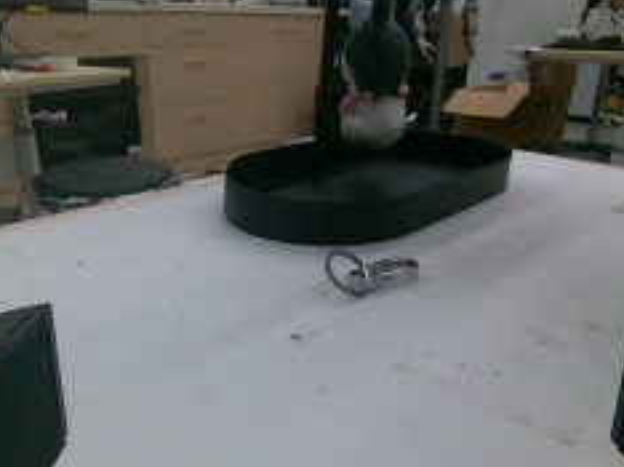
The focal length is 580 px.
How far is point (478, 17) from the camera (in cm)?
328.1
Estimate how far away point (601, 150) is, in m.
2.649
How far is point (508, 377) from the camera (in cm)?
24.4
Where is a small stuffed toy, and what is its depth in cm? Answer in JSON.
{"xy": [377, 52], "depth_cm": 46.2}
